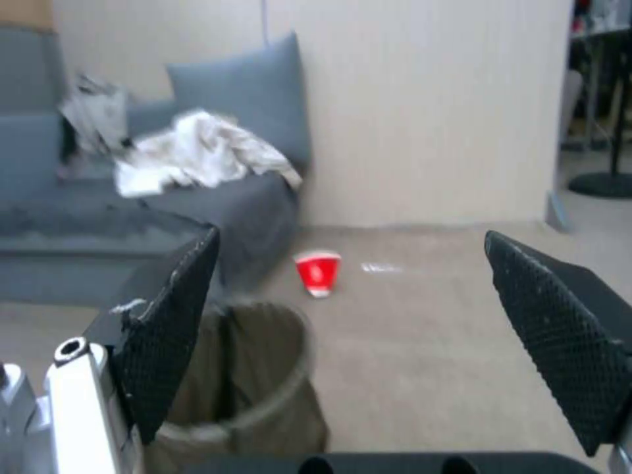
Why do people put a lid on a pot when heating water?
A lid keeps the heat in so the water boils sooner.
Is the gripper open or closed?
The gripper is open, with its two fingers spread wide apart.
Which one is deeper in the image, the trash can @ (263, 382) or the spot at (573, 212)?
the spot at (573, 212)
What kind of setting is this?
It is an indoor room with a grey sofa, a pale partition and a beige floor.
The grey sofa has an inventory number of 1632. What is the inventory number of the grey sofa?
It is 1632.
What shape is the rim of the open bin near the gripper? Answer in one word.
Round
